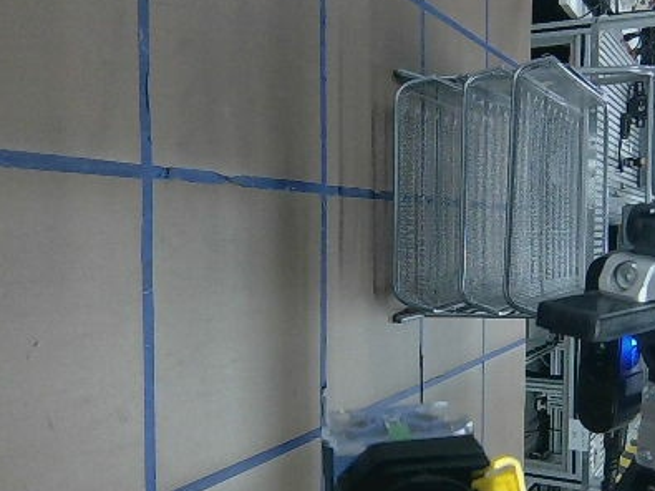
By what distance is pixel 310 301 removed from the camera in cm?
74.1

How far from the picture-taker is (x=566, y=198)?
93.6 centimetres

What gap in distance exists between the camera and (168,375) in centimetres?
57.2

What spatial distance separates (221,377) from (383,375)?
297 mm

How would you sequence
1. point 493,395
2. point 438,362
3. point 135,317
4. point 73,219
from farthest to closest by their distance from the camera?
point 493,395
point 438,362
point 135,317
point 73,219

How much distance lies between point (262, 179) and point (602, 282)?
0.465m

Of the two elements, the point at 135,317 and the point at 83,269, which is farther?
the point at 135,317

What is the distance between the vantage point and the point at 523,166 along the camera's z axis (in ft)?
2.770

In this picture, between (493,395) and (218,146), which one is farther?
(493,395)

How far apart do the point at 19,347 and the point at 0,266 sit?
0.049 metres

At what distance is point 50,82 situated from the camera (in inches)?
19.08

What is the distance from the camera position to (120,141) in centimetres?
53.2

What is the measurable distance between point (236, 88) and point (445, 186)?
30.3 cm

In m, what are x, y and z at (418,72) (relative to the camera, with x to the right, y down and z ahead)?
(0.112, -0.212, 0.947)

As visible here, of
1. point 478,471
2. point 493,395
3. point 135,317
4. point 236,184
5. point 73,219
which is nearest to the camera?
point 478,471

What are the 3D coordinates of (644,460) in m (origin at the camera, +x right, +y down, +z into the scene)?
(0.108, 0.073, 0.251)

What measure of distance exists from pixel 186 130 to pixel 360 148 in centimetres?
27.3

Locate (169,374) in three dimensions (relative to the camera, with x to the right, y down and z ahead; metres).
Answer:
(-0.115, 0.095, 0.573)

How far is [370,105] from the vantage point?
84.0cm

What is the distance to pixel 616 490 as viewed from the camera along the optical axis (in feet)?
0.852

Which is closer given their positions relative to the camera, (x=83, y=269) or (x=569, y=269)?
(x=83, y=269)

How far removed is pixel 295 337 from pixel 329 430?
545 mm

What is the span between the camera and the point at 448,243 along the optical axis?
33.37 inches
